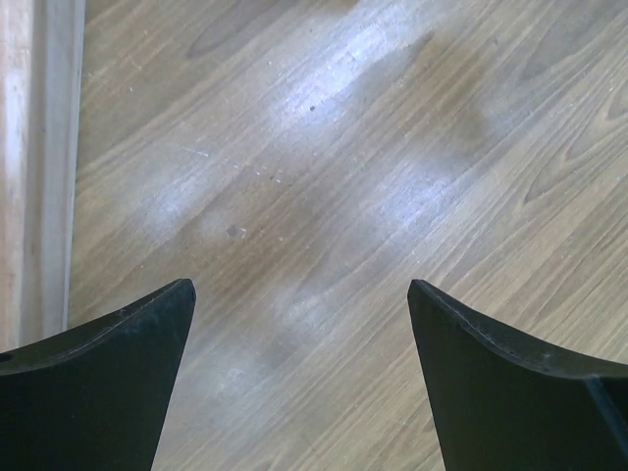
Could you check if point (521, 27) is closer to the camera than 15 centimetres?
No
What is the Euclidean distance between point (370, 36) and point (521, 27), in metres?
0.109
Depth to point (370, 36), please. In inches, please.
9.4
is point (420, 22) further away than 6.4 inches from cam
Yes
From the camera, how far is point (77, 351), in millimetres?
81
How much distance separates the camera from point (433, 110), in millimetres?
251
